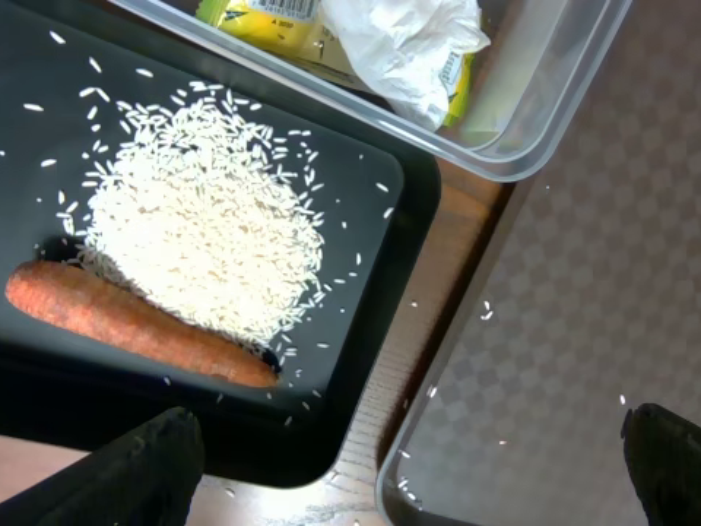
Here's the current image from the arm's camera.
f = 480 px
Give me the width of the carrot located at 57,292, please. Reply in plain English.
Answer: I'd say 2.3 centimeters.
